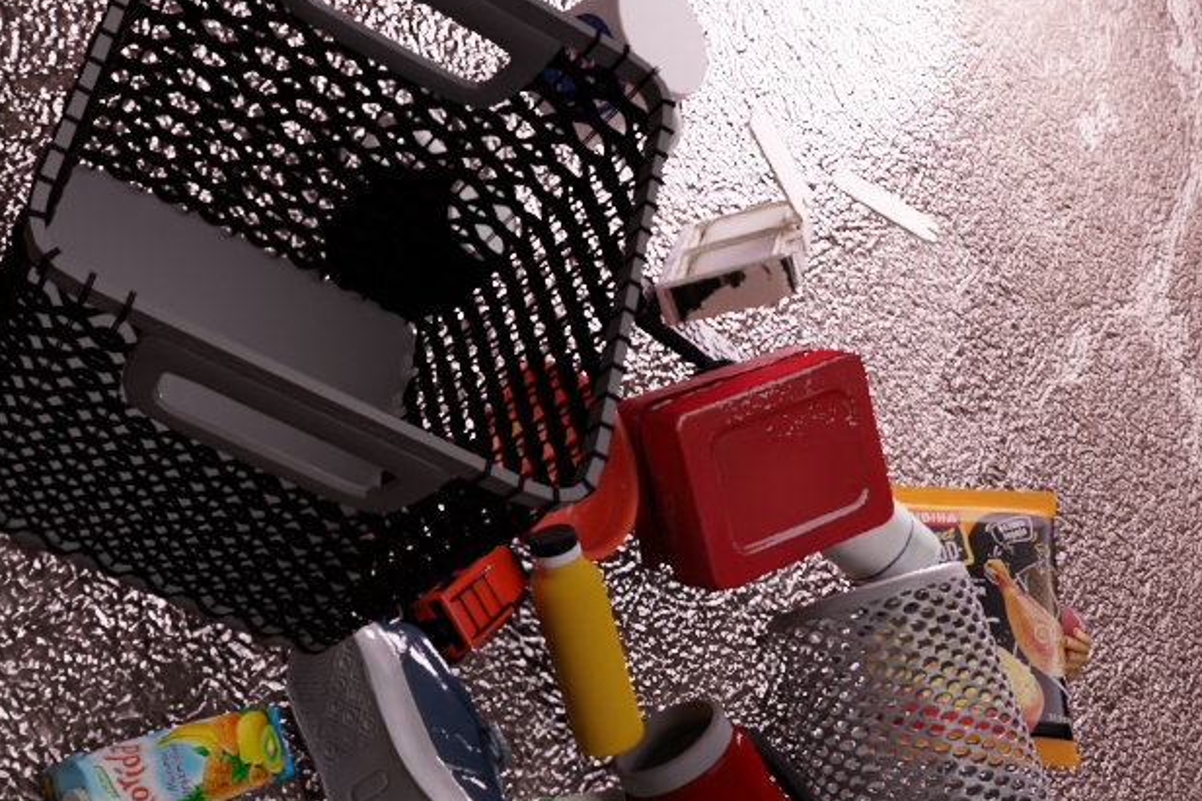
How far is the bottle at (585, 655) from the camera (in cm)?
107.3
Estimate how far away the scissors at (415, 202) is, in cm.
112.8
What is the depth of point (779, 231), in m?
1.15
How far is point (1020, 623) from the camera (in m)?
1.34
